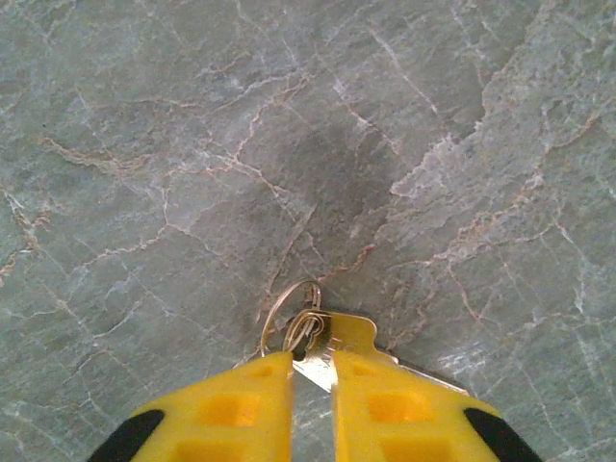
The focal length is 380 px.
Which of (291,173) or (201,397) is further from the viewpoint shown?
(291,173)

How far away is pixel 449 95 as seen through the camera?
0.093 m

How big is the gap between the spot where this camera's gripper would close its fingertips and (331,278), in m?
0.024

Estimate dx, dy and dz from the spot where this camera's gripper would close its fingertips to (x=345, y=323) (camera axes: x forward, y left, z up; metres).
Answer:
(0.009, -0.009, 0.009)

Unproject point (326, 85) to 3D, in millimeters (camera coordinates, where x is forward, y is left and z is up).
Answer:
(94, -4, 36)

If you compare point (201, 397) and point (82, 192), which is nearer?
point (201, 397)

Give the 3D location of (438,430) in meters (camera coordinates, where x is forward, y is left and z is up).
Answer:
(0.058, -0.020, -0.032)

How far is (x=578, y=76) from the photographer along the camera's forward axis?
9.1cm

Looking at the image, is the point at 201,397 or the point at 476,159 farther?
the point at 476,159

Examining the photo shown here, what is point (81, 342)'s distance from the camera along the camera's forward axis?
10.8 cm

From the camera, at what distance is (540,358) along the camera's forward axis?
10.2 cm

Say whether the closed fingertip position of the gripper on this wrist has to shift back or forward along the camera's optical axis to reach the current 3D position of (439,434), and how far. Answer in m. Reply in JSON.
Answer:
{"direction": "back", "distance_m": 0.036}

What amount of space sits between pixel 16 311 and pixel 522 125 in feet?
0.483

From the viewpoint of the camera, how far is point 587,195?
95 millimetres

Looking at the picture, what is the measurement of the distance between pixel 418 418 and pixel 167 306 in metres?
0.071

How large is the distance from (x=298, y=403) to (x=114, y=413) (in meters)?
0.055

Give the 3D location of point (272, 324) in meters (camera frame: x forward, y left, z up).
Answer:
(0.104, 0.011, -0.027)

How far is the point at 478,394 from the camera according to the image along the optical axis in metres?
0.104

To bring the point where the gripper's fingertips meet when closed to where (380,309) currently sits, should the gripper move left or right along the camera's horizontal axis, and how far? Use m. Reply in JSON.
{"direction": "right", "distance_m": 0.018}

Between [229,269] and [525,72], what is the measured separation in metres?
0.090

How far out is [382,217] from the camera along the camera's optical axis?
98 millimetres

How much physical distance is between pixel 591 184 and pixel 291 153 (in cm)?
7.7

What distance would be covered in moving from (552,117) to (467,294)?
49mm

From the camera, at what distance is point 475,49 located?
0.299 ft

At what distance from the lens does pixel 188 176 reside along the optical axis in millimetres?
100
